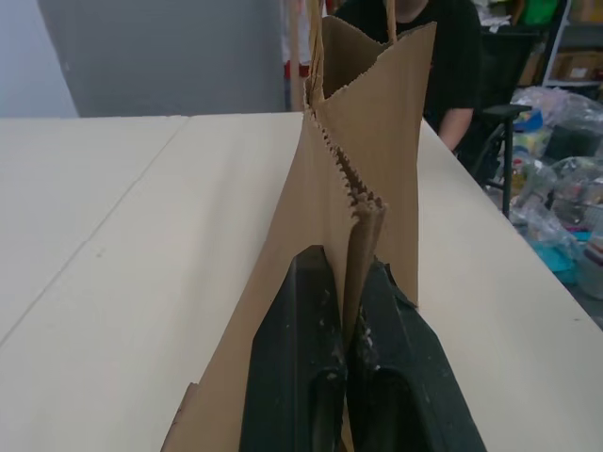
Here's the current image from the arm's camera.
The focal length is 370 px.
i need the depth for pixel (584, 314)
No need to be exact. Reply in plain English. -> 25 centimeters from the camera.
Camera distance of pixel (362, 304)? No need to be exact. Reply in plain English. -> Its depth is about 7 centimeters.
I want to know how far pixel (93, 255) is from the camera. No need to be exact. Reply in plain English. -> Somewhere near 31 centimeters.
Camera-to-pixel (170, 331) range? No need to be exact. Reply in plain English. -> Roughly 24 centimeters.
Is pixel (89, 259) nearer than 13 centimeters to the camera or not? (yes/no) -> no
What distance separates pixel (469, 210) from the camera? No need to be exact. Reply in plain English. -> It's 36 centimeters away.
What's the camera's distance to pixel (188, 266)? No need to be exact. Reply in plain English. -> Looks like 29 centimeters.
